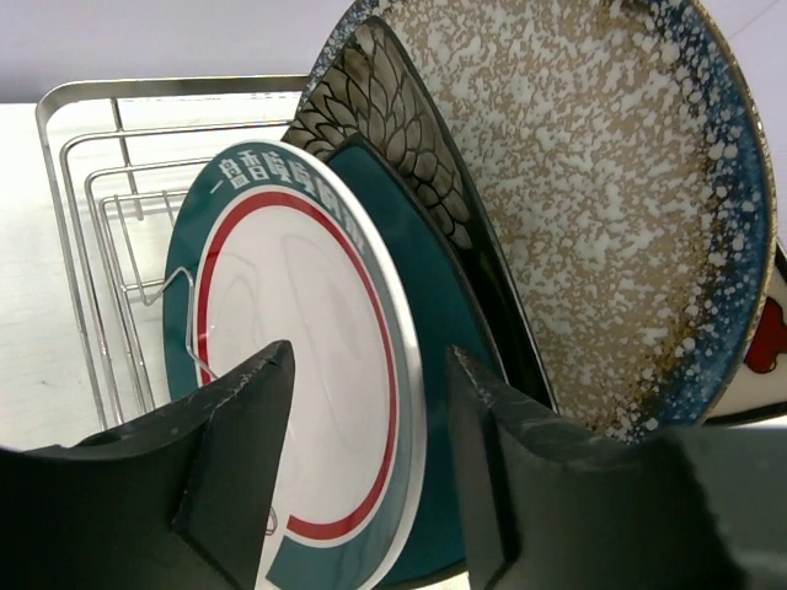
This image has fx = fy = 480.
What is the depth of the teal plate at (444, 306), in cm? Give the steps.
Physical span ≈ 14.5 cm
Edge pixels: (403, 181), (457, 563)
Apparent span = √((457 - 403)² + (563 - 181)²) = 386 px
Distance from the camera = focal length · physical span / apparent span = 480 · 14.5 / 386 = 18.0 cm
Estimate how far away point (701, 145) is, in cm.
16.0
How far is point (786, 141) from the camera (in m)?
0.563
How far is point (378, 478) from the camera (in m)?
0.175
